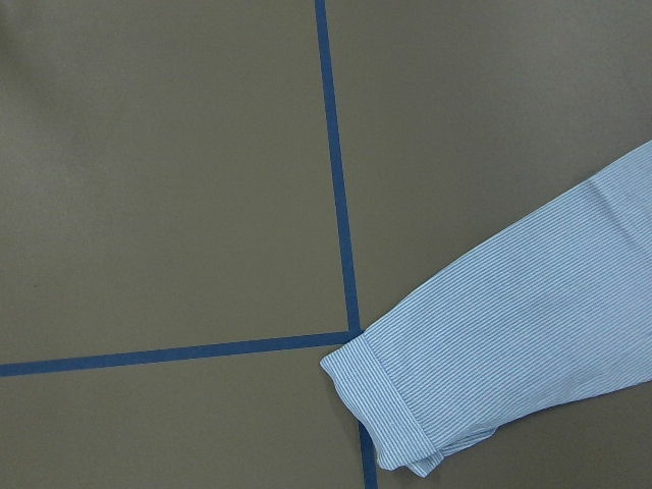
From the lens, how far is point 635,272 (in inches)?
15.75

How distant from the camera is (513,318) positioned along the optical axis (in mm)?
391

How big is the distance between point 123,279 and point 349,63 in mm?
282

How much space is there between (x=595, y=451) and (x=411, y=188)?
25.6 cm

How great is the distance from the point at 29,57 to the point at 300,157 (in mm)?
281

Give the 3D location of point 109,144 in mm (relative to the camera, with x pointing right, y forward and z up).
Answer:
(-197, 430, 94)

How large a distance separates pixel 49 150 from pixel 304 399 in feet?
1.045

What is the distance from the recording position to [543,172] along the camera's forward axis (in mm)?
419

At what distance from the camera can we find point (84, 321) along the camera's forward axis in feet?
1.298

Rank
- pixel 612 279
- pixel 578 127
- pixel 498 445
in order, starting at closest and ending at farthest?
pixel 498 445
pixel 612 279
pixel 578 127

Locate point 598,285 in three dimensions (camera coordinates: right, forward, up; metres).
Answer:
(0.229, 0.398, -0.032)

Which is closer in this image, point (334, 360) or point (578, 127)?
point (334, 360)

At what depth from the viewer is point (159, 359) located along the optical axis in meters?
0.388

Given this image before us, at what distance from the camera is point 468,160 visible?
42.2 cm

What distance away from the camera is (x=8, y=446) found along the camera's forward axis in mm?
375

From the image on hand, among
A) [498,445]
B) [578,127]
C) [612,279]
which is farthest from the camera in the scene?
[578,127]

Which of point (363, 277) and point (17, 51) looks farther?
point (17, 51)

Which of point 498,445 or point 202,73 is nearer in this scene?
point 498,445

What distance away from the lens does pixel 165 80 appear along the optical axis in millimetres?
443

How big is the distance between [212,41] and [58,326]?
292 millimetres

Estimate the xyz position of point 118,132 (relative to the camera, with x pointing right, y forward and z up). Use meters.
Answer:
(-0.189, 0.432, 0.104)

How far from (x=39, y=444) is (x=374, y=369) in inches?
10.77

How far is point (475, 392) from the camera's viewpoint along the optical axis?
371 millimetres
